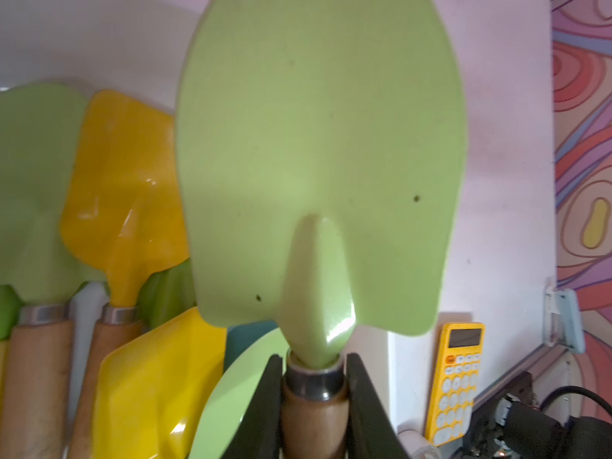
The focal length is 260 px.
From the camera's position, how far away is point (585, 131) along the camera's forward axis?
0.486 m

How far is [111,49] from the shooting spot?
0.149 m

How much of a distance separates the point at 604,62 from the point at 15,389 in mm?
837

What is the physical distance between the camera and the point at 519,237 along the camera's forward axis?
16.47 inches

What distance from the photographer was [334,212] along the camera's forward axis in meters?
0.061

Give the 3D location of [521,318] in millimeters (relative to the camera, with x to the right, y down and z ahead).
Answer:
(365, 141, 428)

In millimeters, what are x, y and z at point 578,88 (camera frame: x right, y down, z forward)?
(532, -257, 487)

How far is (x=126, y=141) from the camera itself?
0.416 ft

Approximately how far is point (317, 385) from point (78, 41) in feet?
0.661

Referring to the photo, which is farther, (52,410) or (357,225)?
(52,410)

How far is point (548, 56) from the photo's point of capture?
0.465m

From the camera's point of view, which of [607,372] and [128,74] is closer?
[128,74]

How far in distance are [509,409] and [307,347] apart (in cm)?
47.3

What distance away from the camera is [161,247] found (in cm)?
15.0

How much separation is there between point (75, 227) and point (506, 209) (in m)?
0.503

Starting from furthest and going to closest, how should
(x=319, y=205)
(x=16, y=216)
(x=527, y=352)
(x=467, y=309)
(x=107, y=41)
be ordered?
1. (x=527, y=352)
2. (x=467, y=309)
3. (x=107, y=41)
4. (x=16, y=216)
5. (x=319, y=205)

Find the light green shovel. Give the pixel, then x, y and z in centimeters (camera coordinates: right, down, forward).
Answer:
(320,160), at (0.3, -1.4, 5.7)

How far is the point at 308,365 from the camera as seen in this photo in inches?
2.77
